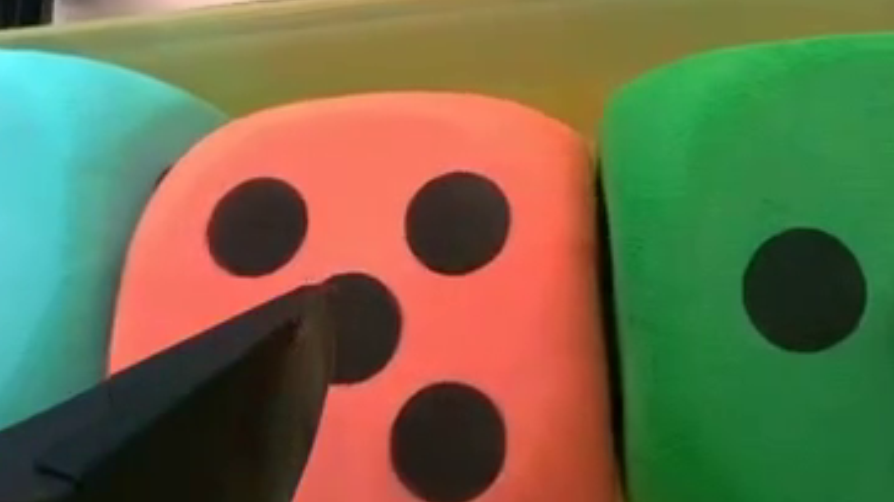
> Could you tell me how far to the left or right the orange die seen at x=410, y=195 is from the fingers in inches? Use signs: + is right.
-1.2
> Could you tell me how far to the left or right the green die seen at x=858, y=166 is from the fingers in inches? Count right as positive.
+1.3
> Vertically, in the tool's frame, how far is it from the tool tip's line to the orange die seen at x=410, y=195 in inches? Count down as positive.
-0.4
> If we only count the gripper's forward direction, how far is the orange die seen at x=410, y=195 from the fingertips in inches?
0.6
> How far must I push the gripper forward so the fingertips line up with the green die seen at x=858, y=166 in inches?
0.3
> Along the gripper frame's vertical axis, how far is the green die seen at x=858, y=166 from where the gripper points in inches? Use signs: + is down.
-0.7
